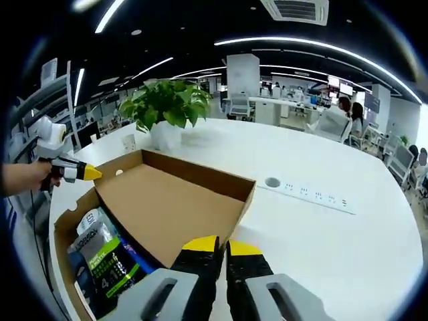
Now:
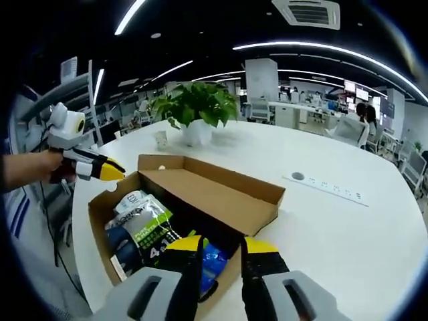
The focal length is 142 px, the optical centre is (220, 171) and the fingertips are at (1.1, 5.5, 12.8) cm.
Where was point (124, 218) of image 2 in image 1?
[81, 242]
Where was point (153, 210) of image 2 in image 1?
[105, 234]
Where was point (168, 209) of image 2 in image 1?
[117, 234]
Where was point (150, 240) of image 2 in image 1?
[101, 269]
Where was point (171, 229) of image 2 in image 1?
[117, 259]
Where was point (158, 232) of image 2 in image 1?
[107, 261]
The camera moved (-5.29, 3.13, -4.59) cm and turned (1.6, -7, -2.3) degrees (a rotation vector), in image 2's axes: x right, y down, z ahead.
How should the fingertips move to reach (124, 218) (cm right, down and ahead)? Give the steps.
Match in image 1: (81, 242)
Lens distortion: too large to triangulate
Estimated depth ≈ 19.3 cm
Right of the camera ≈ -16.7 cm
Down from the camera ≈ 8.1 cm
Offset = (right, down, depth) - fingertips = (-16.7, 8.1, 19.3) - (1.1, 5.5, 12.8) = (-17.8, 2.6, 6.5) cm
Between the fingers? no
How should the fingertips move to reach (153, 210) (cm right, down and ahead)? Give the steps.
Match in image 1: (105, 234)
Lens distortion: too large to triangulate
Estimated depth ≈ 21.0 cm
Right of the camera ≈ -11.2 cm
Down from the camera ≈ 6.4 cm
Offset = (right, down, depth) - fingertips = (-11.2, 6.4, 21.0) - (1.1, 5.5, 12.8) = (-12.3, 0.9, 8.2) cm
Between the fingers? no
